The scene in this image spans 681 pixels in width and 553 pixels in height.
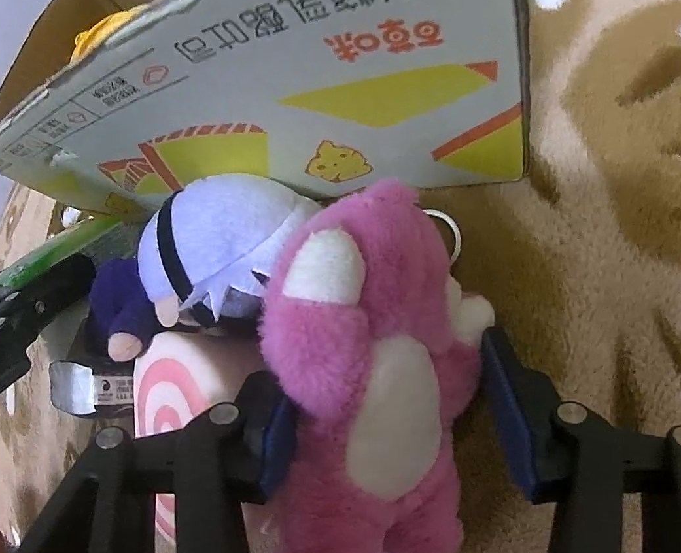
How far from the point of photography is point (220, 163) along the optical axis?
0.446ft

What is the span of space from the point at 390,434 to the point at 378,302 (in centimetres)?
3.0

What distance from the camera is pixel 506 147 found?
0.114 metres

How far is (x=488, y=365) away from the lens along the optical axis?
99 mm

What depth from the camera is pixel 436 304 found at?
0.323 feet

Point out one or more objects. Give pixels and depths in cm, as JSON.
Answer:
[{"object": "pink plush bear", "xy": [373, 388], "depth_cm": 8.6}, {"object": "cardboard box", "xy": [295, 74], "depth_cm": 8.7}, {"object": "lavender-haired plush doll", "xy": [216, 244], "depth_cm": 11.6}]

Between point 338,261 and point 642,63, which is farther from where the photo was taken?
point 642,63

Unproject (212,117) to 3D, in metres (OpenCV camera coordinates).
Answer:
(-0.038, -0.044, 0.106)

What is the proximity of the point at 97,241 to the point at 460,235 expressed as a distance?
0.151 meters

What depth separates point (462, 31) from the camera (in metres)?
0.068

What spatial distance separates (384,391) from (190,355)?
6.3cm

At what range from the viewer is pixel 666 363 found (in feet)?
0.316

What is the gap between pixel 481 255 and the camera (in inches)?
5.31

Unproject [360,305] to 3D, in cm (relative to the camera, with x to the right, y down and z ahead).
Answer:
(0.4, 0.6, 8.8)

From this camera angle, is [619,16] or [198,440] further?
[619,16]

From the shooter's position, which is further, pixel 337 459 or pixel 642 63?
pixel 642 63

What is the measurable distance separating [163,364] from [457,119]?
0.115m

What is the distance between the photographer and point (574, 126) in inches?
4.94
